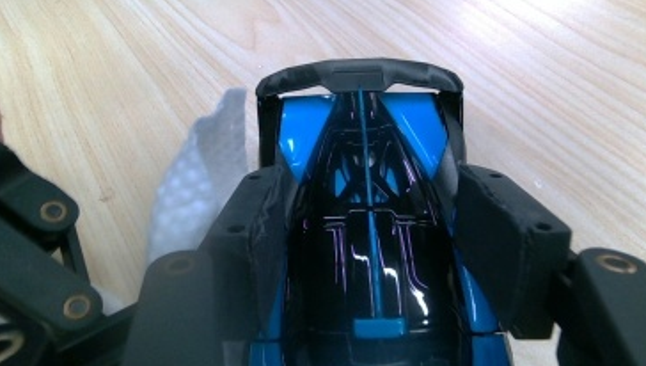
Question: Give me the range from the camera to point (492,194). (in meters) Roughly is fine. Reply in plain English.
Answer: Roughly 0.08 metres from the viewpoint.

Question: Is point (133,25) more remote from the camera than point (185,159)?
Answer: yes

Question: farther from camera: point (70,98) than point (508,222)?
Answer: yes

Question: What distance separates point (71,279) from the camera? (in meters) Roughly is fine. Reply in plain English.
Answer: I'd say 0.08 metres.

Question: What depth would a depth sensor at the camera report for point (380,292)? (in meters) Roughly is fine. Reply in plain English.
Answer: Roughly 0.08 metres from the viewpoint.

